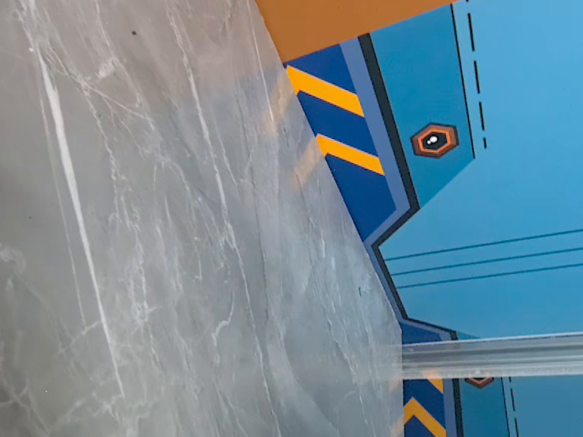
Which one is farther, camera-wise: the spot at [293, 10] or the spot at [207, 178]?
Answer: The spot at [293, 10].
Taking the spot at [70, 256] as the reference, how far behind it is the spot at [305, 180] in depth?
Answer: ~0.290 m.
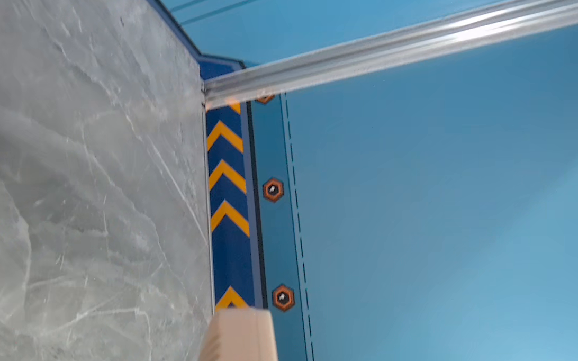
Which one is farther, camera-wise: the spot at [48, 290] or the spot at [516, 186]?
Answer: The spot at [516, 186].
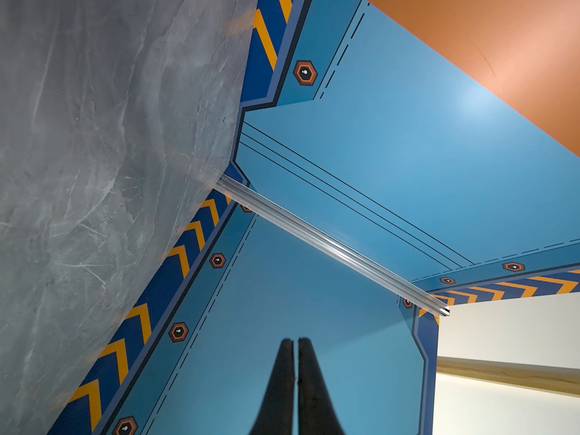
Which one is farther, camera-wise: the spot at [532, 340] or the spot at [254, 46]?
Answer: The spot at [532, 340].
